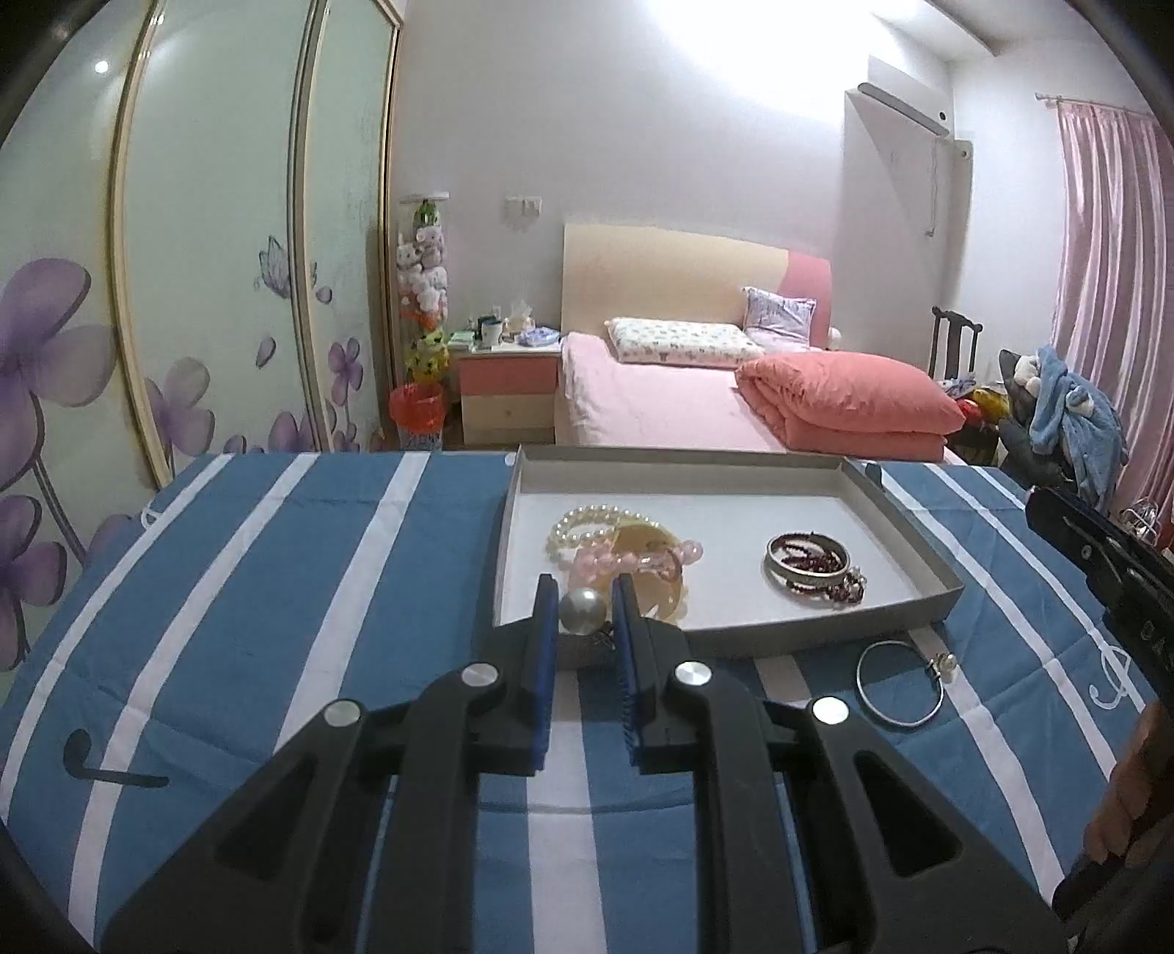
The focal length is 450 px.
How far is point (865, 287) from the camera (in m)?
2.159
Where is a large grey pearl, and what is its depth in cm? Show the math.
Position in the image: (580, 610)
Endpoints: (582, 587), (582, 635)
Size in pixels = 635 - 587 = 48 px
Real size ≈ 1.3 cm
Distance = focal length * real size / size in pixels = 450 * 1.3 / 48 = 12.2 cm
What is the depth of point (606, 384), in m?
1.566
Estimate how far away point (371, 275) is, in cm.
176.7
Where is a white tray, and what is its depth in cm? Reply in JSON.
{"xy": [727, 501], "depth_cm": 38.8}
